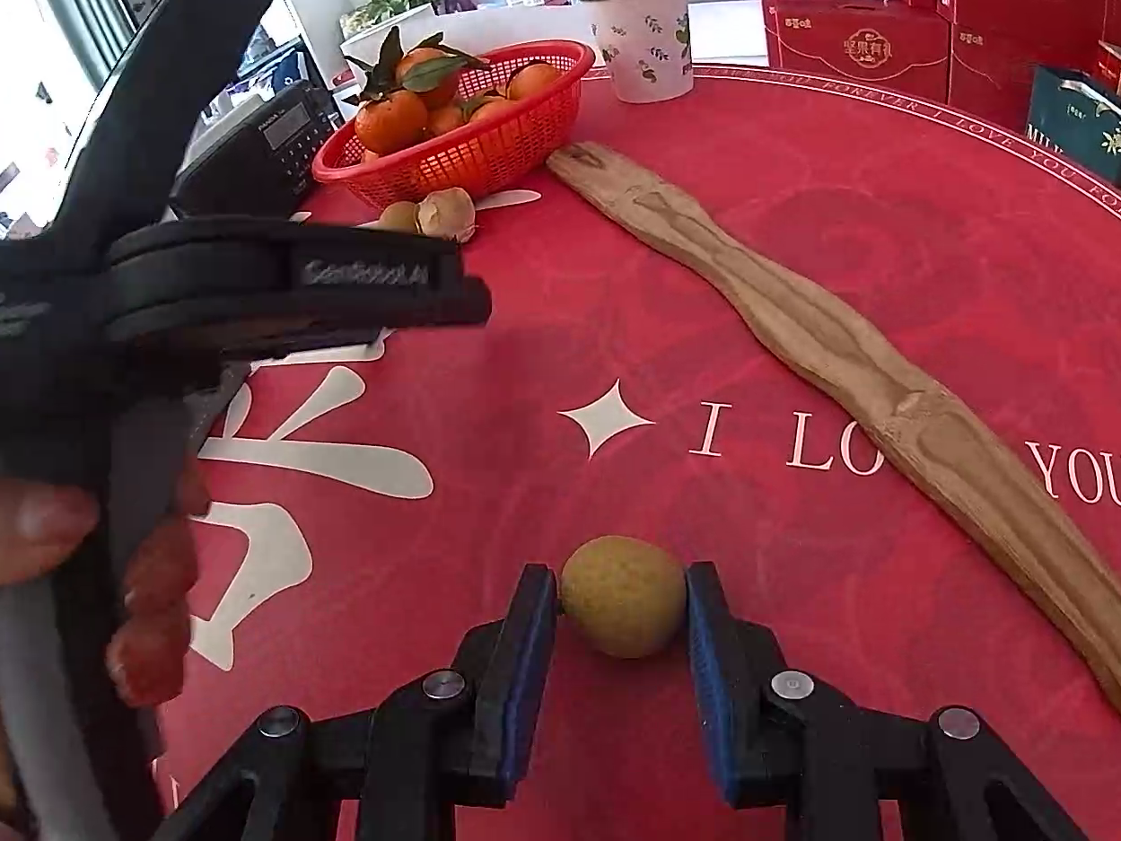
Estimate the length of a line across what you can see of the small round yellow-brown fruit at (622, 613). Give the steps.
True size ≈ 2.6 cm
Endpoints: (622, 536), (622, 659)
Size in the image = 659 − 536 = 123 px
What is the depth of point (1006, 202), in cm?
19.0
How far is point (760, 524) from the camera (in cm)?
13.6
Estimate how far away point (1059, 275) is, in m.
0.160
